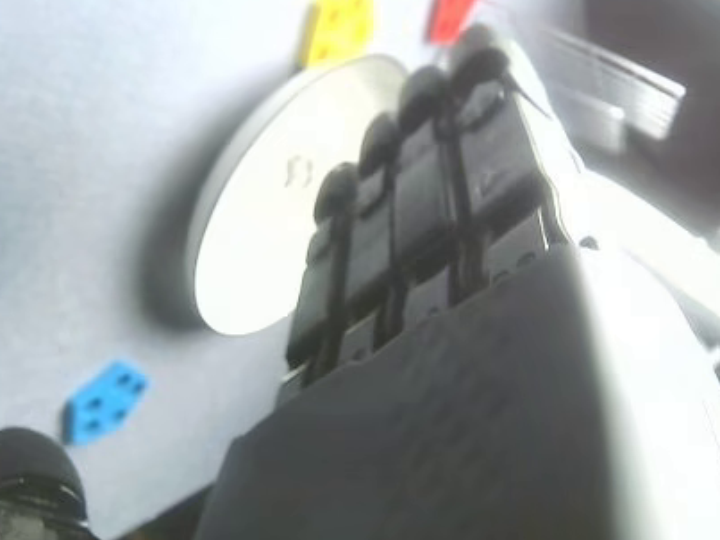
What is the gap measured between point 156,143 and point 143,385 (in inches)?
6.15

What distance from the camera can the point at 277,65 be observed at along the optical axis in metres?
0.278

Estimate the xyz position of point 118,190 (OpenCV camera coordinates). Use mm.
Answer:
(-99, -33, 236)

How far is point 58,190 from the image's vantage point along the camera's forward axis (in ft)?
0.687

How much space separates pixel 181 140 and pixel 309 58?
0.081 m

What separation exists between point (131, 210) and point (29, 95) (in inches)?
2.99

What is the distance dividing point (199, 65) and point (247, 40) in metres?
0.029

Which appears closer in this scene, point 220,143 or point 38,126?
point 38,126

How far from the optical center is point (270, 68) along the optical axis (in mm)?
276

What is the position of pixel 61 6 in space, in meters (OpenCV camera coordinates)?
(-0.090, -0.080, 0.172)

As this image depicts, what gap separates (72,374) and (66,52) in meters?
0.163

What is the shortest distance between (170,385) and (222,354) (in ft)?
0.154

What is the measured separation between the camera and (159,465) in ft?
1.417

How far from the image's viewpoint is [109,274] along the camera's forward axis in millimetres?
260

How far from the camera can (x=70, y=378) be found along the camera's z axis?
281mm

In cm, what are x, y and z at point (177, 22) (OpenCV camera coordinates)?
(-6.8, -9.2, 21.4)

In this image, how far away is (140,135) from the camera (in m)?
0.229

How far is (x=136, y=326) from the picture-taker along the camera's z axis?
30.3cm

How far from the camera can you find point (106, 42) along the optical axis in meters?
0.192

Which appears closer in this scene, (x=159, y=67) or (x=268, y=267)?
(x=159, y=67)
